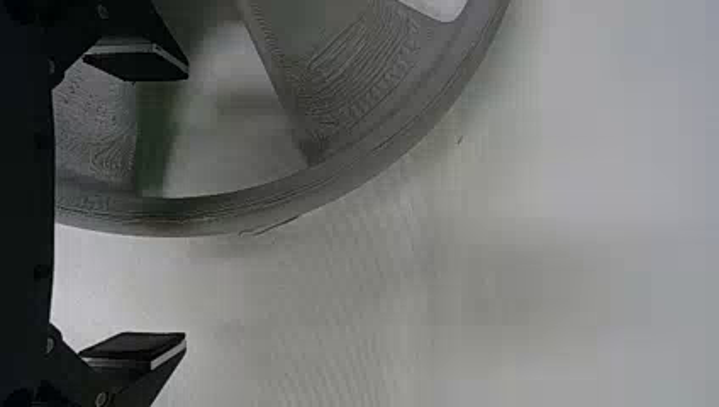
Q1. ok so the surface at (550, 139) and the surface at (72, 194), which one is further away from the camera in this shot
Answer in a sentence.
A1. I'd go with the surface at (550, 139).

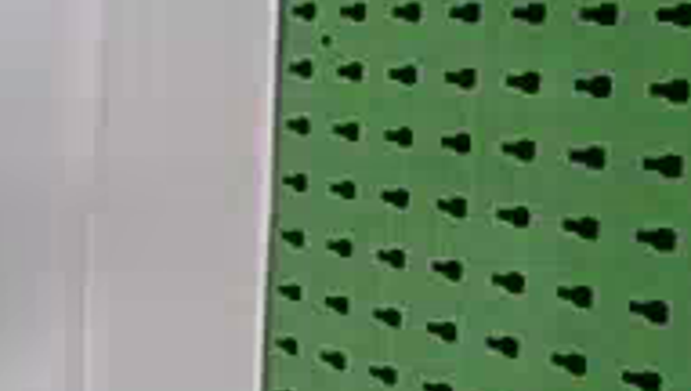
Q2. ok so the surface at (85, 92) and the surface at (222, 298), which one is further away from the camera in this shot
Answer in a sentence.
A2. I'd go with the surface at (222, 298).

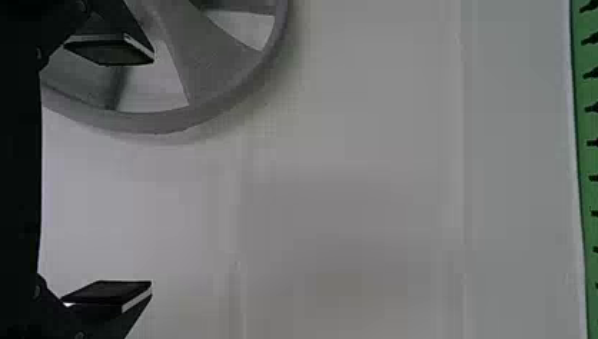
Q3. ok so the surface at (251, 55) and the surface at (485, 206), which one is further away from the camera in this shot
Answer in a sentence.
A3. I'd go with the surface at (485, 206).

